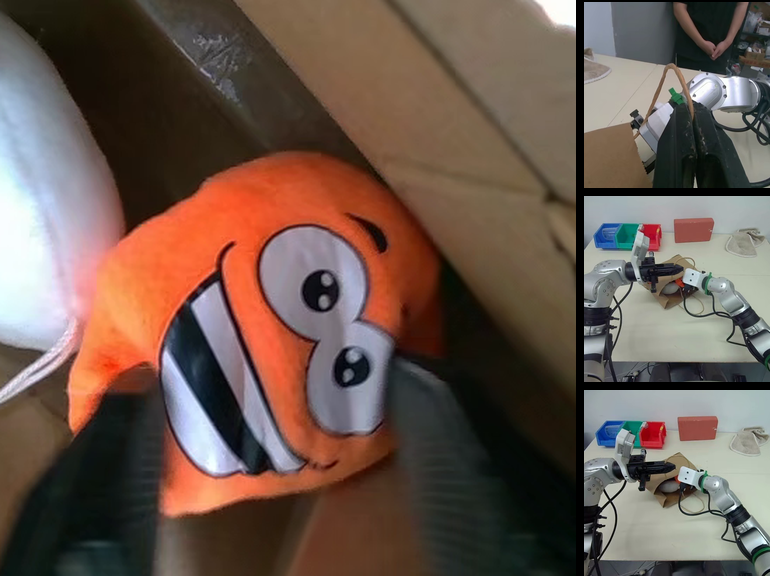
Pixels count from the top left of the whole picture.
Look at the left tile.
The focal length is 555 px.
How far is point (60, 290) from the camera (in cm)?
11.6
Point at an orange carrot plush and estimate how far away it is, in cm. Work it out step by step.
Position in the image: (266, 357)
Opposite edges: (167, 213), (347, 477)
Apparent span = √((347 − 167)² + (477 − 213)²) = 320 px
True span ≈ 5.9 cm
Distance from the camera = focal length × true span ÷ apparent span = 555 × 5.9 ÷ 320 = 10.2 cm
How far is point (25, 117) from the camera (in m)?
0.12
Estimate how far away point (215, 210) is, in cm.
10.0
